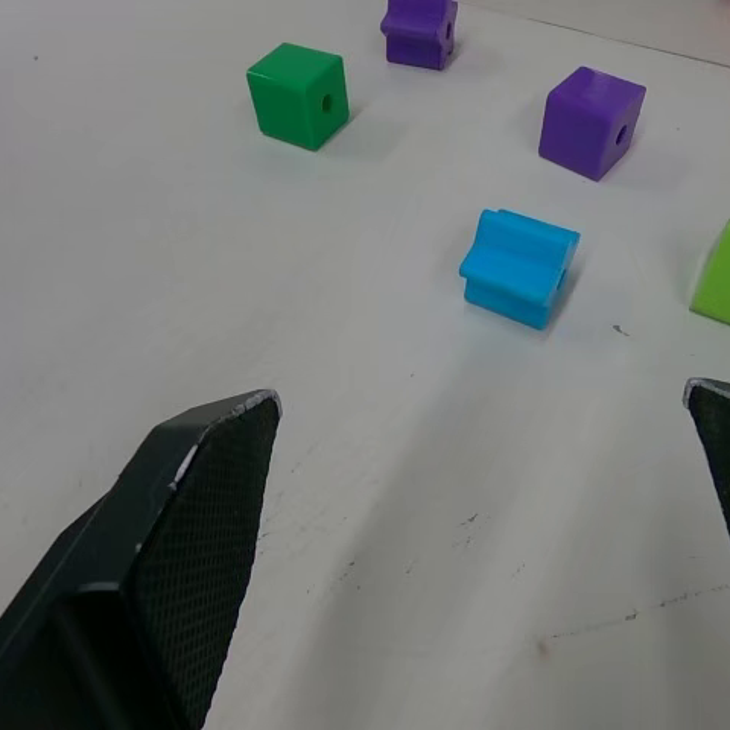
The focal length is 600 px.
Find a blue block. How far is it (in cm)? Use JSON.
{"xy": [516, 262], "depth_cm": 19.0}
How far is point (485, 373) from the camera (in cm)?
19.3
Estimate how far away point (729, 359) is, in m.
0.195
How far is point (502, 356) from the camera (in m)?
0.198
